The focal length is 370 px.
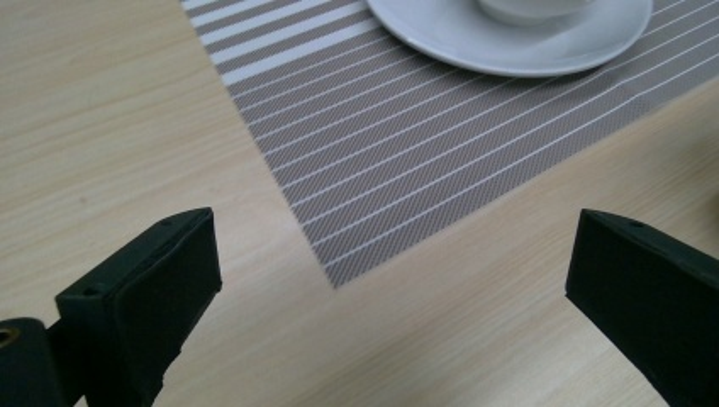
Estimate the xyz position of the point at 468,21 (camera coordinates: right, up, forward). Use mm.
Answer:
(78, 127, 256)

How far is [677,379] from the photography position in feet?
0.217

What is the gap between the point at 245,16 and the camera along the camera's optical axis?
269 mm

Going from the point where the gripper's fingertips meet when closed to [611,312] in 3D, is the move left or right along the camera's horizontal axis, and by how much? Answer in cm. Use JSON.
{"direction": "right", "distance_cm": 4.5}

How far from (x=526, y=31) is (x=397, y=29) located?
9.3cm

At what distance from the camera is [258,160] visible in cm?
20.9

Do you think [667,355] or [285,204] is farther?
[285,204]

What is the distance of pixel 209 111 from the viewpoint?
0.227 meters

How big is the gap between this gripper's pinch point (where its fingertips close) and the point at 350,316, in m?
0.075

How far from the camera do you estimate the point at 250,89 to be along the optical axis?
0.770 feet

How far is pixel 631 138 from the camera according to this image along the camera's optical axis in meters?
0.216

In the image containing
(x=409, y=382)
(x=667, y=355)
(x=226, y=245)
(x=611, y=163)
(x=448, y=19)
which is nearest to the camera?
(x=667, y=355)

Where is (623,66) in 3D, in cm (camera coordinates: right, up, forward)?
(17.7, 9.1, 24.3)

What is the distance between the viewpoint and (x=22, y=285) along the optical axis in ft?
0.581

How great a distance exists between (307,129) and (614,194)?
0.575 feet

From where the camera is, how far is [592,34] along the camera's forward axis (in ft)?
0.802

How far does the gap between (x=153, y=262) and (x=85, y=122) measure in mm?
212

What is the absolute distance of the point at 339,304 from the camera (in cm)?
17.3

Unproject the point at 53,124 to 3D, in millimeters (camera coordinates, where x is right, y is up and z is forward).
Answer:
(-186, 48, 223)

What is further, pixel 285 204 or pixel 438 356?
pixel 285 204

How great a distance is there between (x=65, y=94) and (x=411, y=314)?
25.5cm

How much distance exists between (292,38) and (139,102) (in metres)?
0.109

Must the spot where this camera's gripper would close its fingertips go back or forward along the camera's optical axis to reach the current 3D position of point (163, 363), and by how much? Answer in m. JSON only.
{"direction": "back", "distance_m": 0.044}

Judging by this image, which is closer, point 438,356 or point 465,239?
point 438,356

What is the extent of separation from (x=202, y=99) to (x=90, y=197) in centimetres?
8.5

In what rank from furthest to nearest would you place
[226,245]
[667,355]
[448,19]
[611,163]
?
[448,19]
[611,163]
[226,245]
[667,355]

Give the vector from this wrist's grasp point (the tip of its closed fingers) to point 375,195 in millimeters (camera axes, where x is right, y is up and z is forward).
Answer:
(-1, 10, 86)
